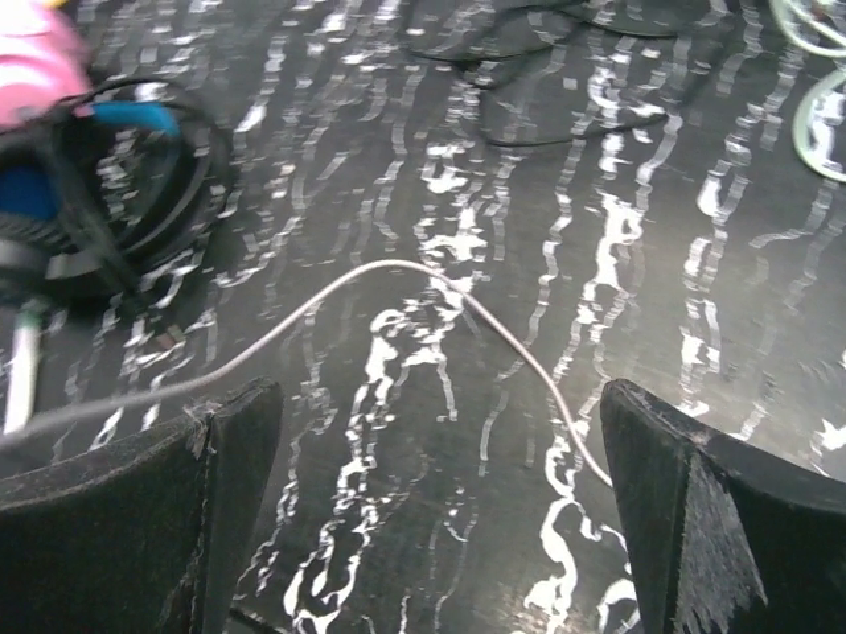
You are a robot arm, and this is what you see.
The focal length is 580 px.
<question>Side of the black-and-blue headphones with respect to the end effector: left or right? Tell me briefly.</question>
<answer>left</answer>
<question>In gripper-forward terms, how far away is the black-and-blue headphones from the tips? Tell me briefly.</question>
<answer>It's 8.8 in.</answer>
